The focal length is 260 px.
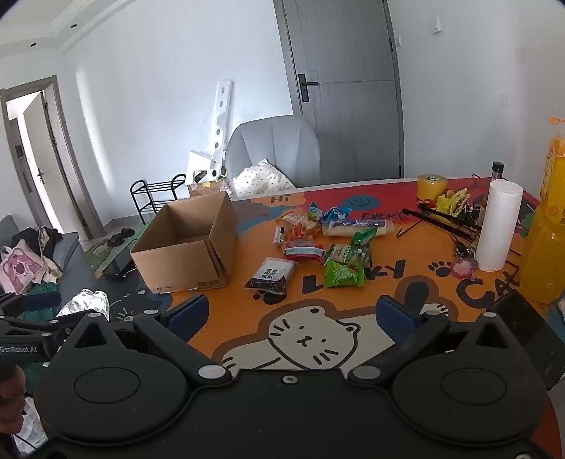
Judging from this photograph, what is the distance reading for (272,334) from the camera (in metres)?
0.345

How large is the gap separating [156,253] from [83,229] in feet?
10.291

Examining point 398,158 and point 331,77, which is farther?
point 398,158

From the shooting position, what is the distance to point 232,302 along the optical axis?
1.350 ft

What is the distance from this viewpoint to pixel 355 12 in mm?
1460

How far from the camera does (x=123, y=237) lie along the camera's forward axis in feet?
7.808

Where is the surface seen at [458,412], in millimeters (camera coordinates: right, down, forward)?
(35, 37, 37)

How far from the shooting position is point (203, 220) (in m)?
0.585

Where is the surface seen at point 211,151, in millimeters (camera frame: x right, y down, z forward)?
(-654, -675, 2058)

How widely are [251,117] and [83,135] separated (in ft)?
6.619

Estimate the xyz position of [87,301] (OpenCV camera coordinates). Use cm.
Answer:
(-39.2, 13.2, 38.5)

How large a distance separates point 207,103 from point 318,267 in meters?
2.054

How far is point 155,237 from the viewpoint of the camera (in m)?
0.492

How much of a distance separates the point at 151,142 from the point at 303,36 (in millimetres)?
1680

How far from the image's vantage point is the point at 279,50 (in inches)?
67.25

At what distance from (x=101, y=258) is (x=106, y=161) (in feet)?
3.521

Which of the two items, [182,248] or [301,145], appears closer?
[182,248]

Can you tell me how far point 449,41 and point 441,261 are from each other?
113.2 cm

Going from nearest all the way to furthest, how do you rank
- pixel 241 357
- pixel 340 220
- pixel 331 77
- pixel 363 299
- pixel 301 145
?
pixel 241 357
pixel 363 299
pixel 340 220
pixel 301 145
pixel 331 77

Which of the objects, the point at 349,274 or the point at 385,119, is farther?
the point at 385,119

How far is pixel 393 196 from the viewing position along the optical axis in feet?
2.091

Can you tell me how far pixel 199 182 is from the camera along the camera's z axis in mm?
2139

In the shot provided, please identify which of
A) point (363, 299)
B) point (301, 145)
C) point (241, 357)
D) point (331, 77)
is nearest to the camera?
point (241, 357)
